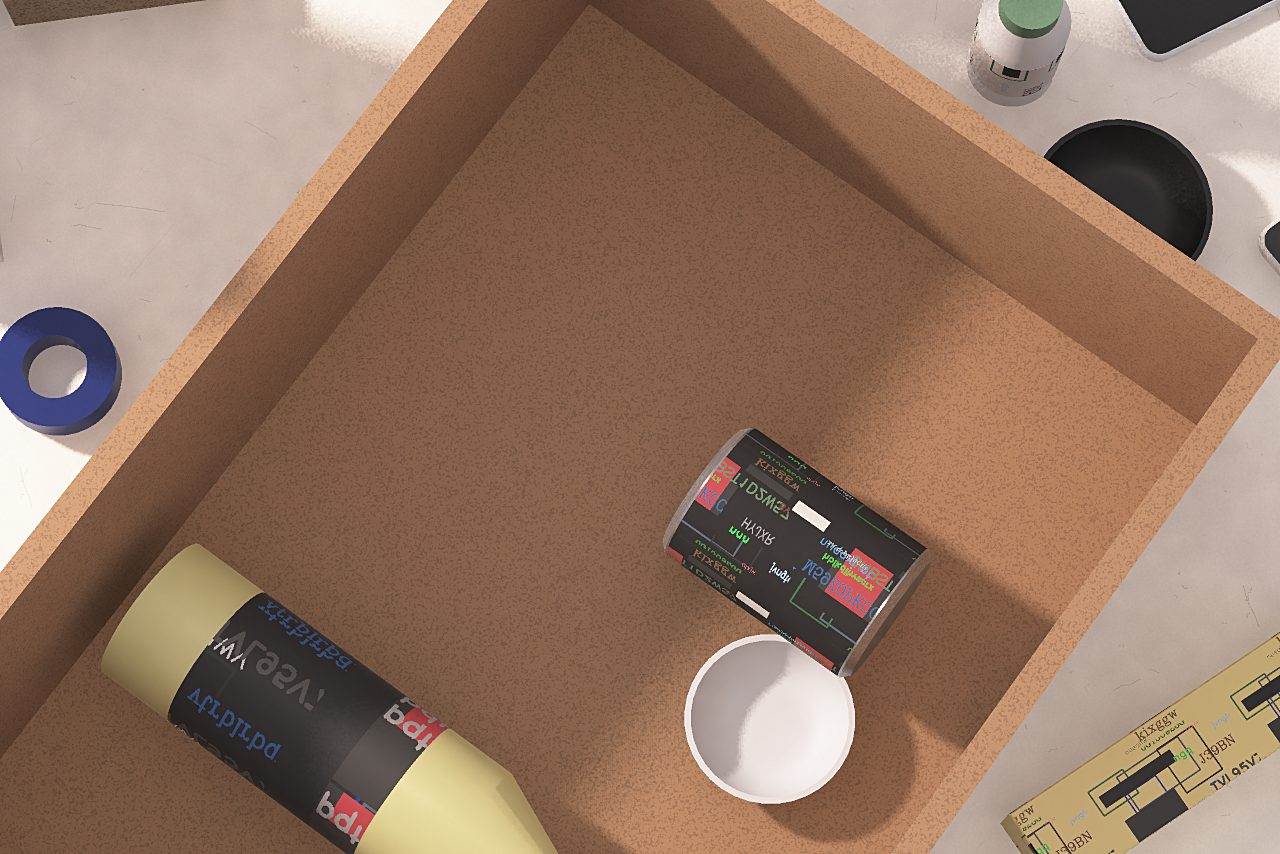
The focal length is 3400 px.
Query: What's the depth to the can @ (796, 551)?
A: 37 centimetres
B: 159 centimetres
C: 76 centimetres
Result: B
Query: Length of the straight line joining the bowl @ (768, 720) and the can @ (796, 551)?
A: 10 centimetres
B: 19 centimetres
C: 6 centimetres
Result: A
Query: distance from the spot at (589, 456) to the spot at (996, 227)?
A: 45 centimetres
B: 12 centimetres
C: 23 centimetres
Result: C
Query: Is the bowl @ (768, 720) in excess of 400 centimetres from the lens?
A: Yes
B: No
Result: B
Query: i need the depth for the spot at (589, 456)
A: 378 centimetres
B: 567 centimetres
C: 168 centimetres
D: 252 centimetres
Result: C
